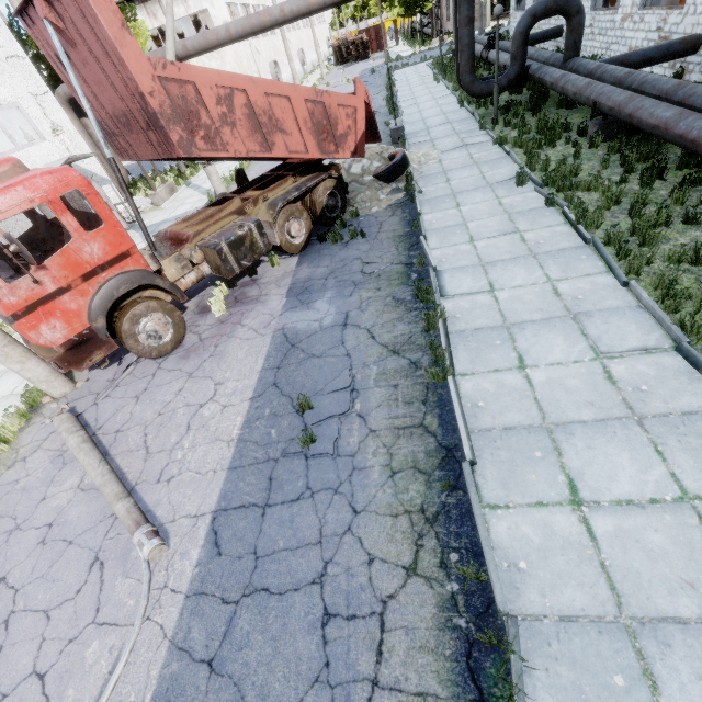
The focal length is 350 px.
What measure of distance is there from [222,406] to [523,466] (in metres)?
4.79

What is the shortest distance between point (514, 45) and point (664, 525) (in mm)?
16570

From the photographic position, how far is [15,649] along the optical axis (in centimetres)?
410

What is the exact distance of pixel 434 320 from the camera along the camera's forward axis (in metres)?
6.18

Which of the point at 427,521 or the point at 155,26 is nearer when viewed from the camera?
the point at 427,521

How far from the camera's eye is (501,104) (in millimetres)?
15734

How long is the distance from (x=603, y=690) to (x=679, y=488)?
6.78 ft

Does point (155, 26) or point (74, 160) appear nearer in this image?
point (74, 160)

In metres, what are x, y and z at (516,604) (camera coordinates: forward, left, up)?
(3.29, -1.55, -2.38)

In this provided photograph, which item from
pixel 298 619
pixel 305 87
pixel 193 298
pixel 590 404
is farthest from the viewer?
pixel 193 298

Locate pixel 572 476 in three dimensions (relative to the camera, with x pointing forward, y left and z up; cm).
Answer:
(397, -250, -142)

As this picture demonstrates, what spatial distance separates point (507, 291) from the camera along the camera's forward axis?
6.52 m

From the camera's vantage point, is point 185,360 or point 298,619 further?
point 185,360

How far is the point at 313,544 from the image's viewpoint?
413cm

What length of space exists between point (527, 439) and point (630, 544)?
136 cm

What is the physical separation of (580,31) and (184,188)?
1878cm

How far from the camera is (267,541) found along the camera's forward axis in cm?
429

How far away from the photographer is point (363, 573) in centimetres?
379

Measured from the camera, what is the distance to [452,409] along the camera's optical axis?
4980 millimetres

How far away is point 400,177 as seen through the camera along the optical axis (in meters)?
11.9

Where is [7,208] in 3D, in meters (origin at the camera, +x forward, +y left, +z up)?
(5.19, 5.09, 2.10)

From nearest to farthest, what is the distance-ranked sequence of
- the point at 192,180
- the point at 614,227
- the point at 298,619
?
the point at 298,619 < the point at 614,227 < the point at 192,180

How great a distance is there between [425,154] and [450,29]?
5122 cm
